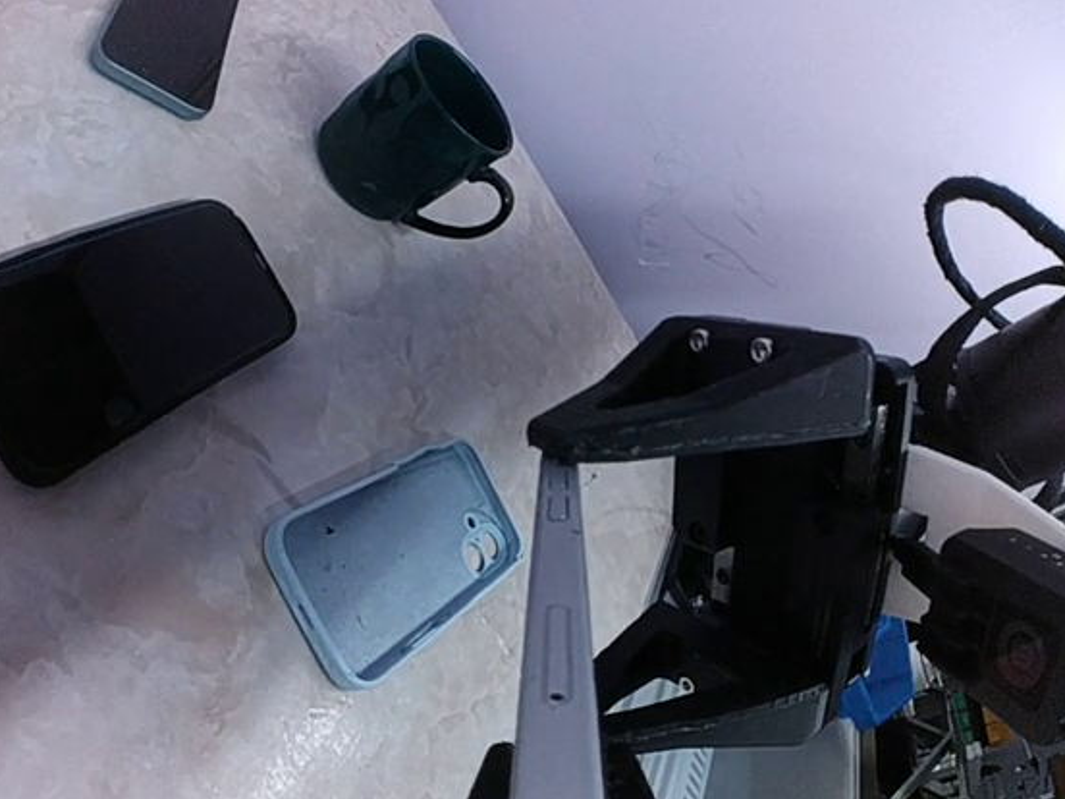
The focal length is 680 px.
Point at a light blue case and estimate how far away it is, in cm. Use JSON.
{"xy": [388, 556], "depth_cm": 29.4}
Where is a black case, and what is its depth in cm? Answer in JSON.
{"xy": [89, 332], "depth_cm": 19.8}
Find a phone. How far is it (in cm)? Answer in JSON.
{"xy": [163, 43], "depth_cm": 26.6}
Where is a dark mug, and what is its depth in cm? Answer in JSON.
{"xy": [423, 130], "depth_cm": 33.3}
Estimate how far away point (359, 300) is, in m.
0.350
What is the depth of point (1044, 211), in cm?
57.1
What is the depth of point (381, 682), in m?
0.265
